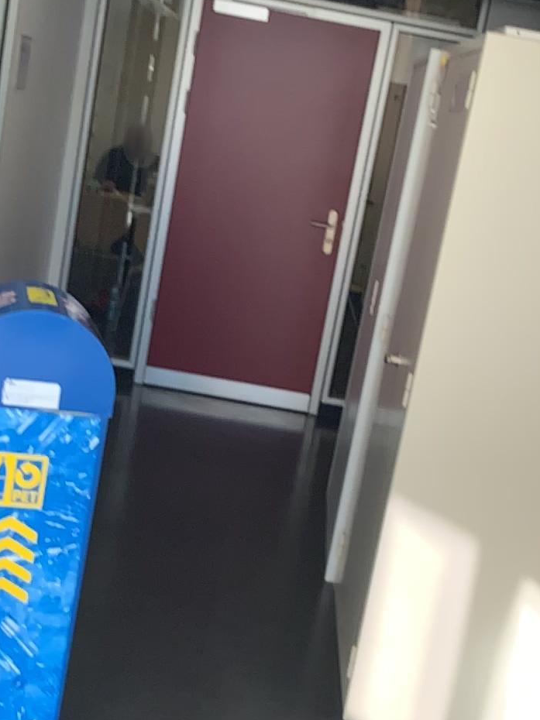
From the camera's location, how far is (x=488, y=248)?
3209 mm

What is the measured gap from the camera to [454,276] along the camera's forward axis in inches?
127

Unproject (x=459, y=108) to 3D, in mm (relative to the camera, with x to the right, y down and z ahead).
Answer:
(606, -802, 3965)

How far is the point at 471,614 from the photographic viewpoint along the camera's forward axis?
3.43 metres

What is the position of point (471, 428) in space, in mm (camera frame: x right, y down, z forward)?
(538, 183, 3310)

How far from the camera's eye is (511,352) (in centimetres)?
327

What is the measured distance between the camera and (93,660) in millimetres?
3595

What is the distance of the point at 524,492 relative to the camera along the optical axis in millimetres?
3353

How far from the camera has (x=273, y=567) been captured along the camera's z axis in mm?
4530

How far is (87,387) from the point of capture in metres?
2.90

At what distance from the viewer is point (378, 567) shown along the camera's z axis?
3.38 meters
